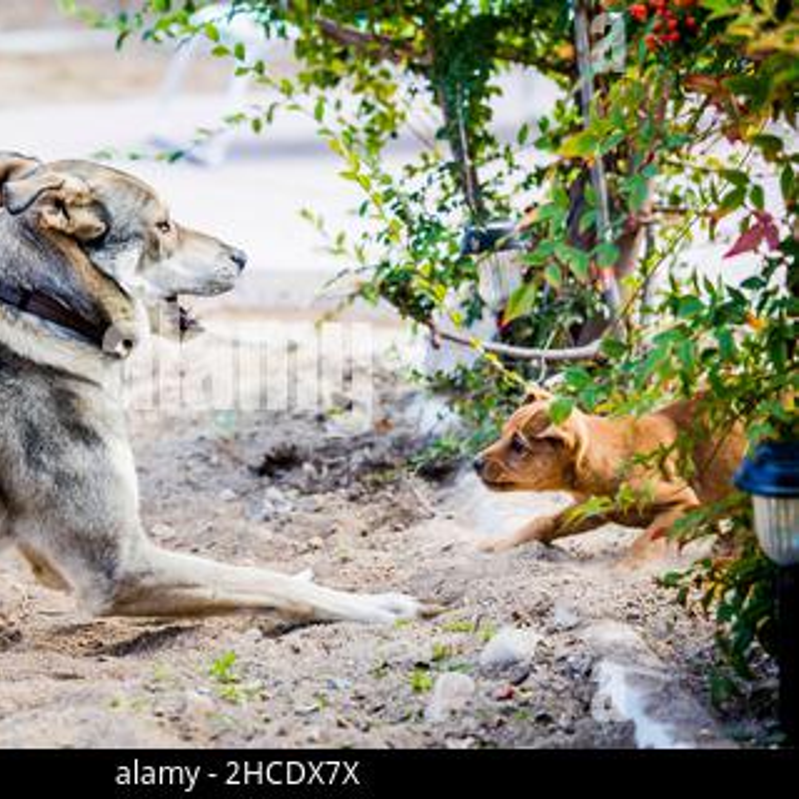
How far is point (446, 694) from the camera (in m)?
7.489
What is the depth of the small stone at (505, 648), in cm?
788.8
